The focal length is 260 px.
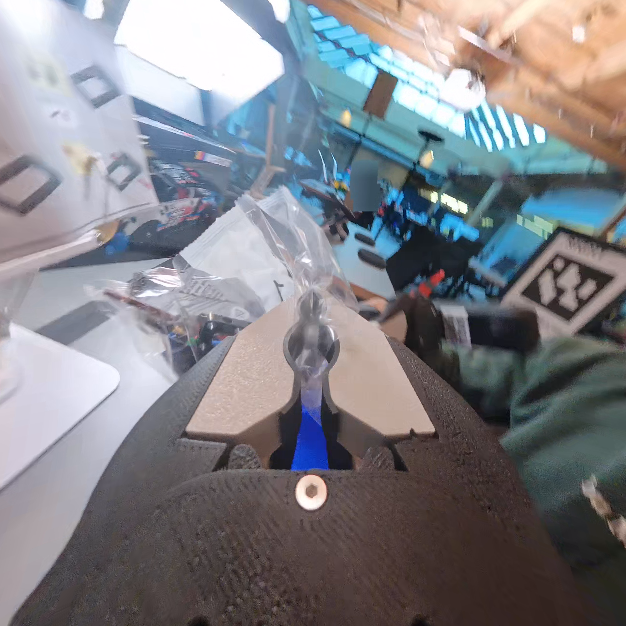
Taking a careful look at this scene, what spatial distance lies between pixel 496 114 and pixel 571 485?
6.388 meters

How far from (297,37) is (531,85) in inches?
161.33

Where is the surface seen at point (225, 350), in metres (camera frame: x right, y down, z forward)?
(-0.030, 0.013, 0.089)

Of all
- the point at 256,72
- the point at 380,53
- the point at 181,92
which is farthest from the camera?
the point at 380,53

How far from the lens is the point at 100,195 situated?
299 mm

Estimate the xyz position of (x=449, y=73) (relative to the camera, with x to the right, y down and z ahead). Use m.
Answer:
(2.129, -3.750, 4.107)

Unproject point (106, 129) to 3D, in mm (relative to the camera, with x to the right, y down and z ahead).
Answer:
(-241, -214, 307)

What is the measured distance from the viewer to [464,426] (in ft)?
0.218

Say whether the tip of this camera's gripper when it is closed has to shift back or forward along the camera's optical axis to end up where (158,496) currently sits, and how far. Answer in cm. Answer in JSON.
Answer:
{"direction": "back", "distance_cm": 10.0}

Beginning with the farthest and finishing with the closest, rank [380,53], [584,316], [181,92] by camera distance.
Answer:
[380,53] > [584,316] > [181,92]

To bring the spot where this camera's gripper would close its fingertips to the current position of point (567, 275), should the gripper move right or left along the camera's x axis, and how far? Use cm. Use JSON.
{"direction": "right", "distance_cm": 70.4}

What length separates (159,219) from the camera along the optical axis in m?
0.556

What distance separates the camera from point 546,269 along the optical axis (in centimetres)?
76.8

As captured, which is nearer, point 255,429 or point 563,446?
point 255,429

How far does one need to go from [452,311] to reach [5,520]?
0.426 metres

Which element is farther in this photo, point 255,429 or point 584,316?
point 584,316

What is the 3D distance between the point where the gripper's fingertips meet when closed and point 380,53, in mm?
6142

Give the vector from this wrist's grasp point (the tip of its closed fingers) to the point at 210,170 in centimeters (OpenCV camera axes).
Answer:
(-23.1, -30.6, 43.7)

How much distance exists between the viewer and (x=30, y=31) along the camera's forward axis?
0.222m

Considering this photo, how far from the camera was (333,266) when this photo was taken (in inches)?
4.59

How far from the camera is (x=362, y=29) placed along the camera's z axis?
13.183 feet

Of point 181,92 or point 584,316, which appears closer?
point 181,92

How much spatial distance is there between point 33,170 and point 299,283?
0.277 m

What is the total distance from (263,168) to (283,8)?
721 millimetres

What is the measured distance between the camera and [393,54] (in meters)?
4.264

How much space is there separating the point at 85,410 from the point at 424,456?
37.0 cm

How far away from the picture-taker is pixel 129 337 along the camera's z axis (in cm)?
39.6
